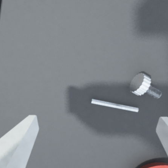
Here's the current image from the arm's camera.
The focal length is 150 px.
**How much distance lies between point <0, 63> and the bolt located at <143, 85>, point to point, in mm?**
187

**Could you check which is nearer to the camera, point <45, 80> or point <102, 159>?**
point <45, 80>

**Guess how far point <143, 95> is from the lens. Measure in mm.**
222

